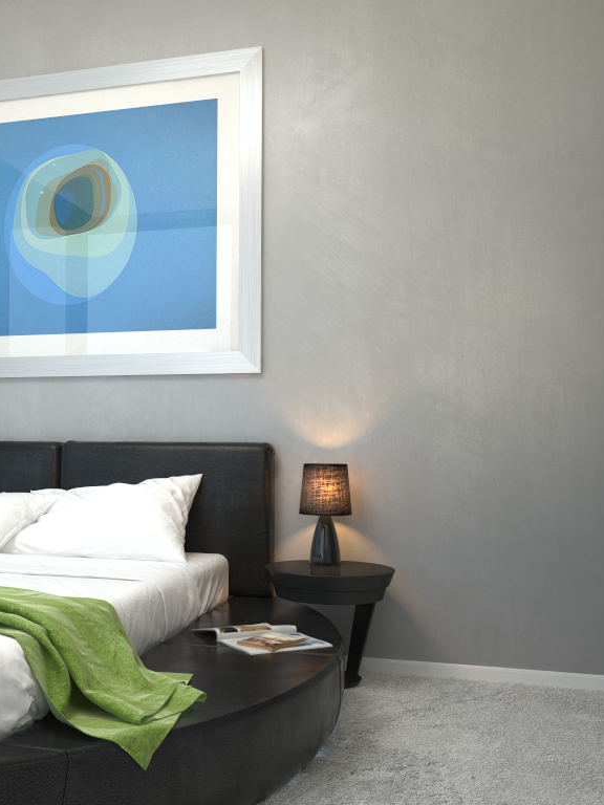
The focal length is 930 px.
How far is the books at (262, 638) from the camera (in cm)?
302.9
